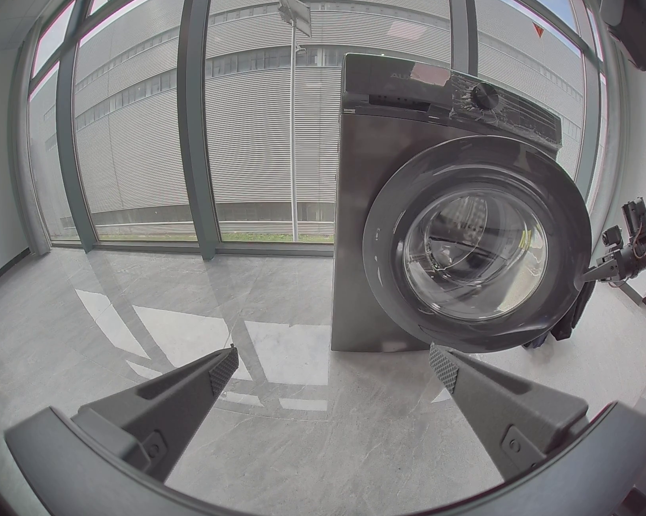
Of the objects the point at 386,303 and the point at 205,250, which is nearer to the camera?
the point at 386,303

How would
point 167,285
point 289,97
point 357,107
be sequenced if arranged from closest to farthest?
1. point 357,107
2. point 289,97
3. point 167,285

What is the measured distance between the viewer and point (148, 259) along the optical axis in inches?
47.36

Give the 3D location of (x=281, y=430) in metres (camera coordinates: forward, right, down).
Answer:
(0.463, -0.116, 0.475)

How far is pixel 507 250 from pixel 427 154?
35.1 centimetres

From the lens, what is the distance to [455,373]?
72 mm

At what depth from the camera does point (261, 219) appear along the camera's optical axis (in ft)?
4.105

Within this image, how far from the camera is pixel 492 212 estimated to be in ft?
1.307

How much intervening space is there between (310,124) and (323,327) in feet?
3.248

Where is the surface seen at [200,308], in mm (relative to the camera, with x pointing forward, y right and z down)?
(861, -562, 236)

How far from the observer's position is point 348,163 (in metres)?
0.378

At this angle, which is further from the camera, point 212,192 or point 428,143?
point 212,192

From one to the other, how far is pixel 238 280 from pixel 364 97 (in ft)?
3.296

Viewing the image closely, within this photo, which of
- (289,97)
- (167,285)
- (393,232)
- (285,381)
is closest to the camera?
(393,232)

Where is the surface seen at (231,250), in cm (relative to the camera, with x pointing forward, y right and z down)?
(128.6, -59.8, -4.2)

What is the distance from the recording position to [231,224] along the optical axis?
1271 millimetres

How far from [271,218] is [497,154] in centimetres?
115.7

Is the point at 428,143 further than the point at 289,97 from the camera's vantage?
No

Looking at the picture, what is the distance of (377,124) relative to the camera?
13.07 inches

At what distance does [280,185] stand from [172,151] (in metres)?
0.727

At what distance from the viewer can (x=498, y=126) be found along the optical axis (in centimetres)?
29.3

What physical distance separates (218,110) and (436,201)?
1200mm

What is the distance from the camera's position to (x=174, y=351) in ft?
2.135
